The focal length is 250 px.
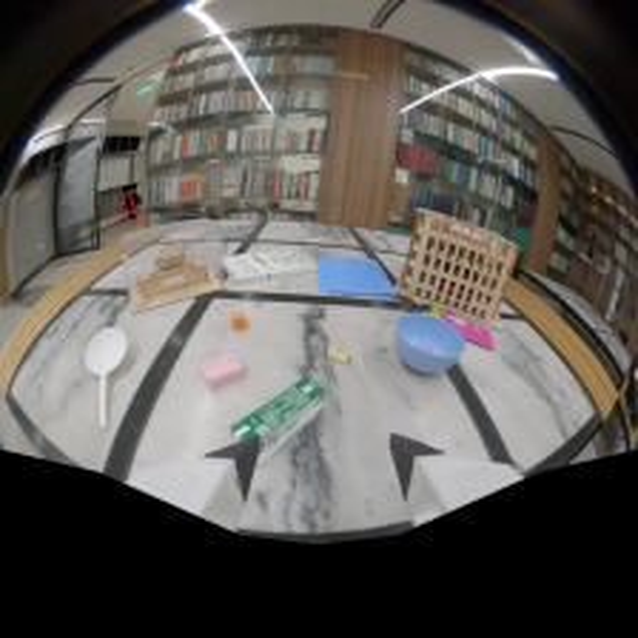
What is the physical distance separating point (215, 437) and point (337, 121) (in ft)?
8.218

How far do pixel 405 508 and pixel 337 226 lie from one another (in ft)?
5.414

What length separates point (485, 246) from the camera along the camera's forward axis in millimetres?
583

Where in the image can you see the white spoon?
[106, 357]

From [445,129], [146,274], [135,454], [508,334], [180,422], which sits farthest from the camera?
[445,129]

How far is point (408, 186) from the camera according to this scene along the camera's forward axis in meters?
2.104

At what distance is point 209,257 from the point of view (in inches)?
25.61

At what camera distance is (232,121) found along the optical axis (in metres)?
1.737

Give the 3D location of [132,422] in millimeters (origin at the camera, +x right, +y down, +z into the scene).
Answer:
(-282, 155, 271)

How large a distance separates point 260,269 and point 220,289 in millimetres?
155

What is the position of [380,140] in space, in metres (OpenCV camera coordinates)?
(0.579, -1.707, 1.847)

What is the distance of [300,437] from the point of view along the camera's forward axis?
1.026 feet

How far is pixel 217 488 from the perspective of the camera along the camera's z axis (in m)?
0.070

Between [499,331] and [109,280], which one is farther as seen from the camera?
[109,280]

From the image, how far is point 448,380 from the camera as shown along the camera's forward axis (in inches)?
17.10

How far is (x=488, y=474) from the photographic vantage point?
0.207ft

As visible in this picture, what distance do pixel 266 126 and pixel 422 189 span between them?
1674 mm

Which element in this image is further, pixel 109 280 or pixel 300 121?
pixel 300 121
